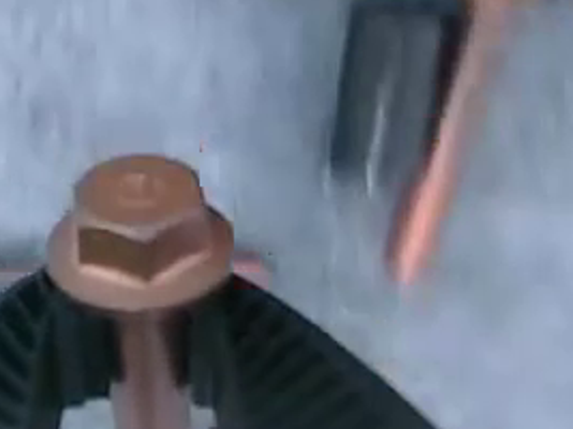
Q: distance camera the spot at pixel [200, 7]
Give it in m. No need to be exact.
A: 0.18
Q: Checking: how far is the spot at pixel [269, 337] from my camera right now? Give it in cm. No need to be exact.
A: 11
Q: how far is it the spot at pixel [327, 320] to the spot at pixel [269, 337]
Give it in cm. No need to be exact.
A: 10
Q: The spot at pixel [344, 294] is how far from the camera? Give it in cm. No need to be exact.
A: 21
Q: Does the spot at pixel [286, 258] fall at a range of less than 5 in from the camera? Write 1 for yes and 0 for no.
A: 0
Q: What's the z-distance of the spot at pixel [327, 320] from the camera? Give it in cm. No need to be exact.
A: 22
